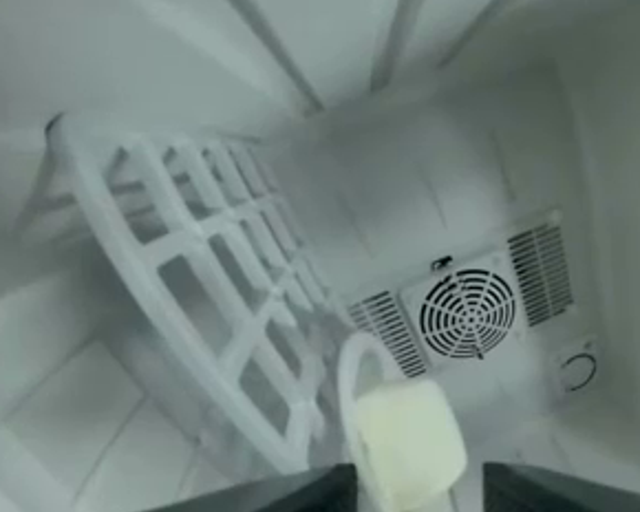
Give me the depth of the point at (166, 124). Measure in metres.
That's 0.106m.
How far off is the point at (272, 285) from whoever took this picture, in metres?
Looks like 0.143m.
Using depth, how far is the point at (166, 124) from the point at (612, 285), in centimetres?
My estimate is 31.7cm.
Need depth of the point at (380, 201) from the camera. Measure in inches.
9.2in, roughly.
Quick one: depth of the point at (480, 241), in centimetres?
I'd estimate 23.2cm.
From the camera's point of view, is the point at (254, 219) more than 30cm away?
No.
